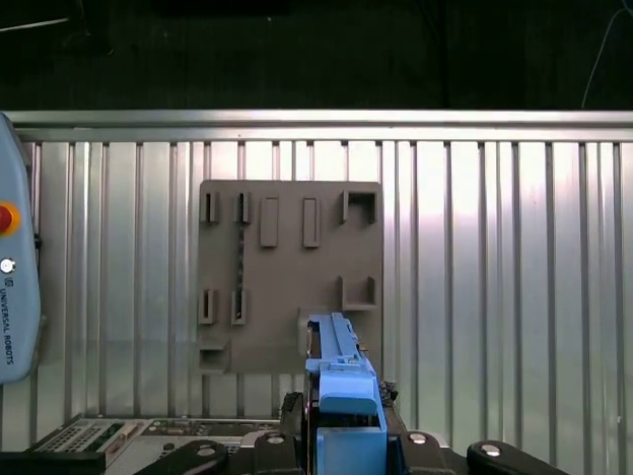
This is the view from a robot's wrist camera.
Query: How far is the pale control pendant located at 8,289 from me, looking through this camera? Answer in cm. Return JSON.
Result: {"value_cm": 41.4}
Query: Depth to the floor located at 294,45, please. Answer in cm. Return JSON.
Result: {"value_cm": 129.1}
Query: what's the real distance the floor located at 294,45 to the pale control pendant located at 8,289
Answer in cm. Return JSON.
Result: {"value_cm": 113.3}
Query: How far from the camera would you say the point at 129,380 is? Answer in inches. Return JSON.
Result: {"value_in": 17.7}
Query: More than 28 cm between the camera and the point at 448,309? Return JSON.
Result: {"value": true}
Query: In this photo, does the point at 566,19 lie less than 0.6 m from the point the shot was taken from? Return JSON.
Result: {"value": false}
